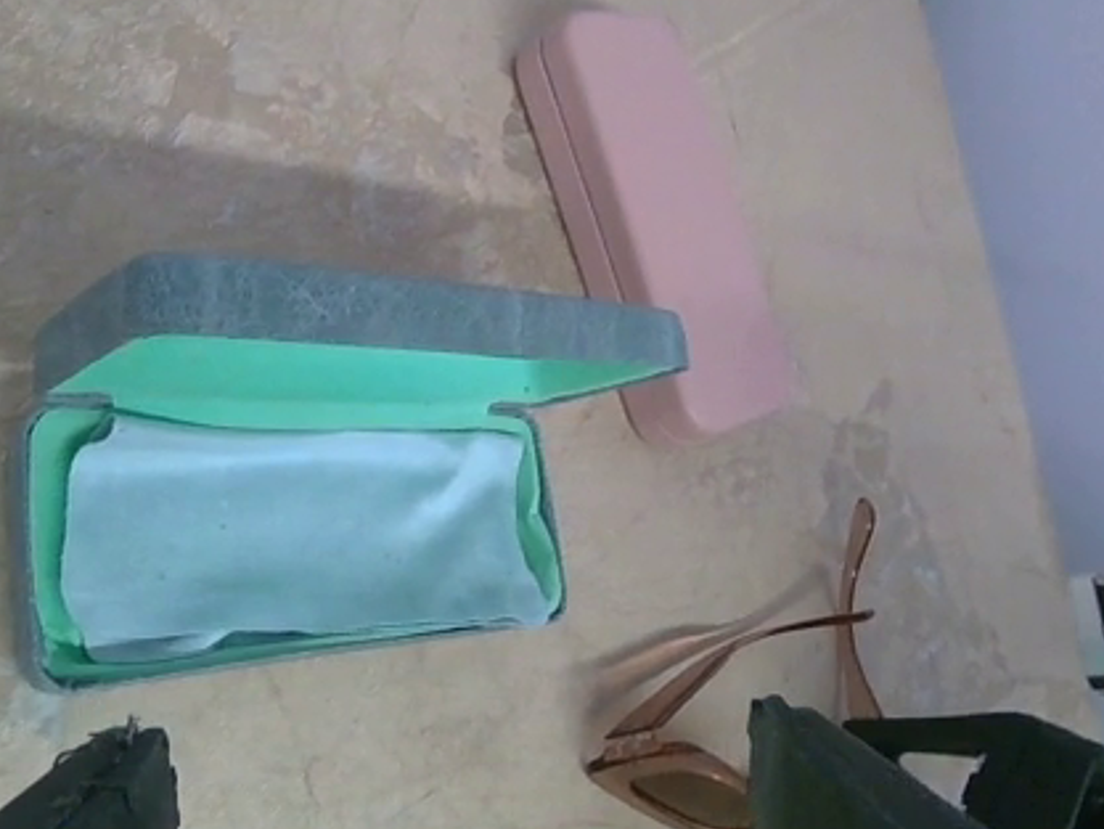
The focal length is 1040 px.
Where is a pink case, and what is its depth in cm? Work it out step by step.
Pixel: (636, 162)
Edges: (586, 12), (725, 427)
Size in pixels = √((725 − 586)² + (427 − 12)²) = 438 px
Actual size ≈ 16.0 cm
Distance from the camera = focal length × actual size ÷ size in pixels = 1040 × 16.0 ÷ 438 = 38.0 cm
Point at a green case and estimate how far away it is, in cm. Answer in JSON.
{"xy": [223, 342], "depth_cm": 19.7}
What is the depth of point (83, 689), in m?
0.24
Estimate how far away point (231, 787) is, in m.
0.26
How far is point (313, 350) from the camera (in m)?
0.21
